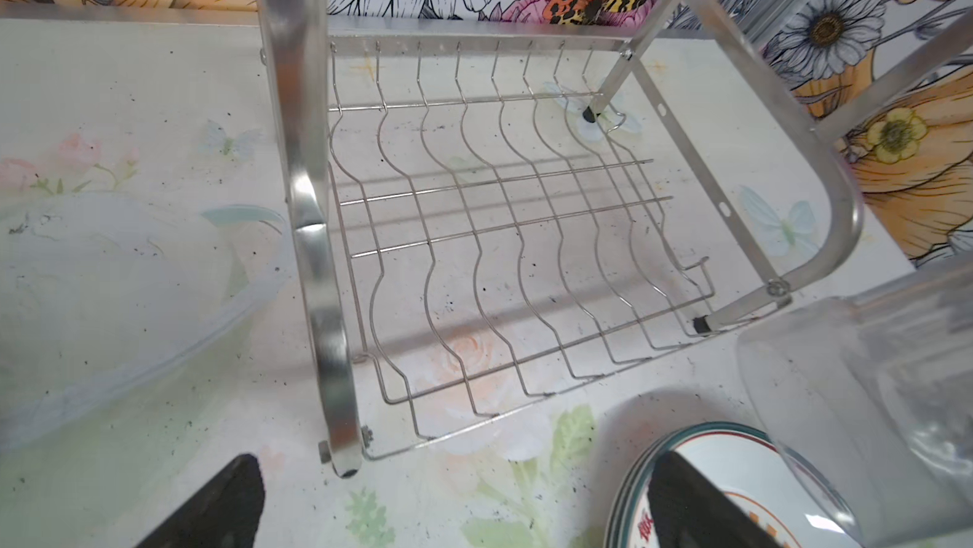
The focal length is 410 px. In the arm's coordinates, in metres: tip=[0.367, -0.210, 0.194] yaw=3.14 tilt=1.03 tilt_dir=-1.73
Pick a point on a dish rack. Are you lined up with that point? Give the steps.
Dish rack: pixel (500, 273)
Spot straight below the gripper: (378, 502)
Offset right in the image ≈ 0.083 m
Offset up in the image ≈ 0.148 m
Image right, in the arm's axes = (cos(yaw), sin(yaw)) = (cos(3.14), sin(3.14)) = (-1.000, 0.002)
Image up, in the arm's axes = (-sin(yaw), cos(yaw)) = (-0.002, -1.000)
Move = offset right * image right + offset up * image up = 0.083 * (-1.000, 0.002) + 0.148 * (-0.002, -1.000) = (-0.083, -0.148) m
New position = tip + move = (0.367, -0.210) + (-0.083, -0.148) = (0.284, -0.358) m
Distance to move = sqrt((-0.083)^2 + (-0.148)^2) = 0.170 m
Lined up (within 0.02 m)? 0.170 >= 0.02, so no
